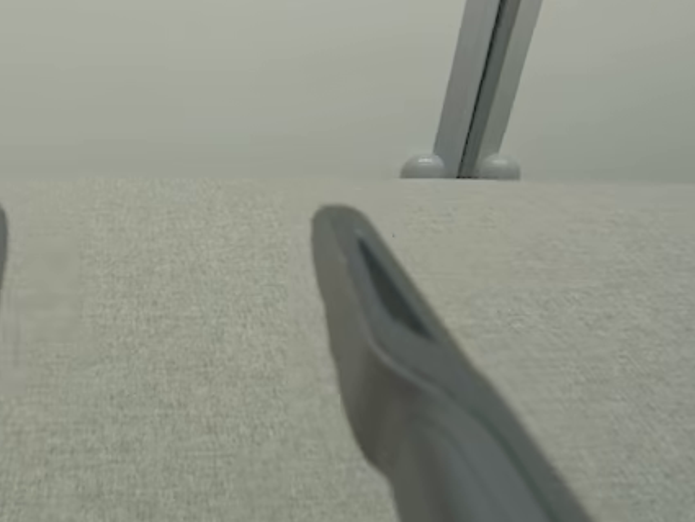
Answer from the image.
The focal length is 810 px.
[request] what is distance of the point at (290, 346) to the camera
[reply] approx. 12.0 inches
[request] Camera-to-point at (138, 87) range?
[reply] approx. 26.6 inches
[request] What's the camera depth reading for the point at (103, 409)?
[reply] approx. 10.3 inches
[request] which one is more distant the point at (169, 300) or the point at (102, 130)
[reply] the point at (102, 130)
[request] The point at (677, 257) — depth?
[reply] approx. 16.0 inches
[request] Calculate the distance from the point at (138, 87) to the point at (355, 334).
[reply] approx. 24.9 inches
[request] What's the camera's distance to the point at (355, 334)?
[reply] approx. 3.6 inches
